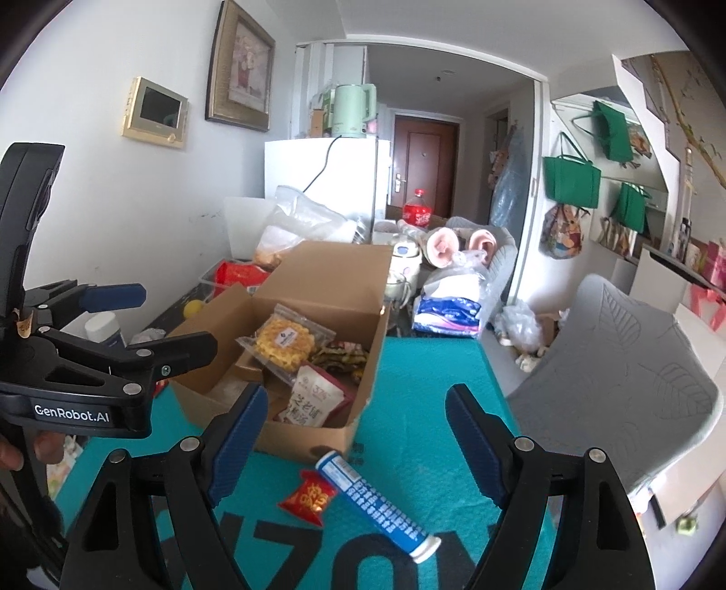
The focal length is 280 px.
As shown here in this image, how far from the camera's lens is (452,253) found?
61.4cm

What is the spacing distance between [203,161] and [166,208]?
23.1cm

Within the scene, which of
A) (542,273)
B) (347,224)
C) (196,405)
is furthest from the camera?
(542,273)

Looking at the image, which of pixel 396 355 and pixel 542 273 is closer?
pixel 396 355

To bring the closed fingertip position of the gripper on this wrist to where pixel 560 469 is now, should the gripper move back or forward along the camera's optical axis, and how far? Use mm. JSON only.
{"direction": "back", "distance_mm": 71}

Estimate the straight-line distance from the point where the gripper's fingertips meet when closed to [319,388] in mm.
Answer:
194

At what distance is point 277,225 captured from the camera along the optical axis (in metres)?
0.63

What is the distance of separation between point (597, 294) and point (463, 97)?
9.382ft

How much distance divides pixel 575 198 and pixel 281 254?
1.89 metres

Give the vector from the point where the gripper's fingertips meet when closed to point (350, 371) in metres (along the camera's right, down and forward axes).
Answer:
(-0.011, 0.057, 0.291)

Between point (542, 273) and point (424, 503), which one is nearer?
point (424, 503)

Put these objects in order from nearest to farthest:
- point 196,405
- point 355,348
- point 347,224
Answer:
point 196,405 → point 355,348 → point 347,224

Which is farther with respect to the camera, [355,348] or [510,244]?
[510,244]

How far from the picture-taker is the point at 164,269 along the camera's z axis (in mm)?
618

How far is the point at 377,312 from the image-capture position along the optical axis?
0.45 metres

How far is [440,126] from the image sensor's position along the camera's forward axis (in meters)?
3.14

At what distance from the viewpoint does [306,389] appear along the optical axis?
12.51 inches

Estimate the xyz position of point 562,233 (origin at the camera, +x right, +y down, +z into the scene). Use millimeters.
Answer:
(1419, -532, 1496)

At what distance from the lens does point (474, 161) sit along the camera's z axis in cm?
284.3

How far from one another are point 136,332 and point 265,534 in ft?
1.88

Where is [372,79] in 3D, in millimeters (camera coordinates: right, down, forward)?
(151, -2208, 2006)

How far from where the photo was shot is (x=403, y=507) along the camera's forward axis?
24.5cm

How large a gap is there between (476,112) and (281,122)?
2.68 metres

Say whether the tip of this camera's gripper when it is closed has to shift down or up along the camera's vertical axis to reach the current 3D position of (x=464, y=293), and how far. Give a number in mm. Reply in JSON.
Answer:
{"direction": "up", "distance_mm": 70}

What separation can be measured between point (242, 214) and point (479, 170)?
305.8 centimetres

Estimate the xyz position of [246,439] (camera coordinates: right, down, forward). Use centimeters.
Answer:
(-3.9, 4.6, 8.6)

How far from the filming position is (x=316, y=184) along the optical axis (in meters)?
1.03
